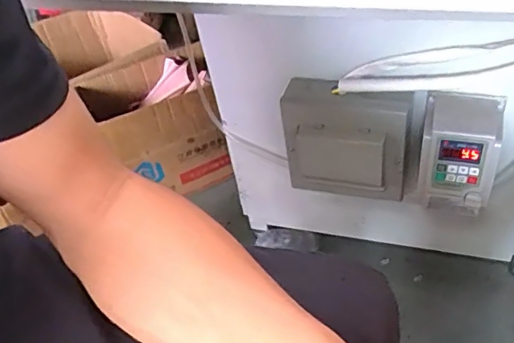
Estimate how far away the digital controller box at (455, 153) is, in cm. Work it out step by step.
Edge pixels: (466, 93), (451, 207)
True size: about 17.3 cm
Size in the image = sqrt((466 - 451)^2 + (207 - 93)^2) = 115 px
Focal length: about 500 px
Depth = focal length * true size / size in the image = 500 * 17.3 / 115 = 75.2 cm
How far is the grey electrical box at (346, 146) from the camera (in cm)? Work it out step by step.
Edge pixels: (281, 120), (411, 120)
True size: about 20.6 cm
Size in the image = 411 - 281 = 130 px
Depth = focal length * true size / size in the image = 500 * 20.6 / 130 = 79.2 cm
